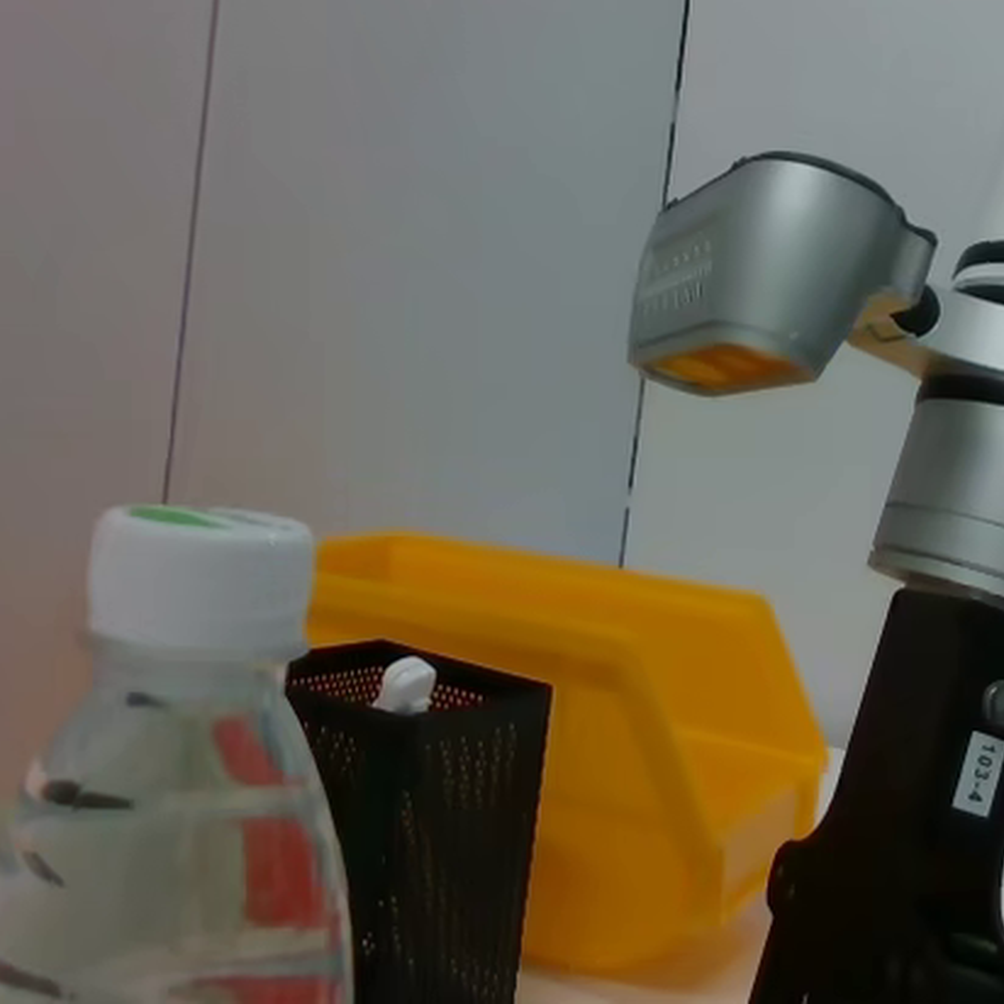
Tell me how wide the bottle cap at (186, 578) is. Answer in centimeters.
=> About 2.1cm.
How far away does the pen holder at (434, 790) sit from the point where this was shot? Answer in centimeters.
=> About 41.0cm.
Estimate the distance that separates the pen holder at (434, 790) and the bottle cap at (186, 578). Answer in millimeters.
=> About 210mm.
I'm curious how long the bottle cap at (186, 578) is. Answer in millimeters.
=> About 32mm.
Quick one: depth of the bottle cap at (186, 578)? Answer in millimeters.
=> About 215mm.
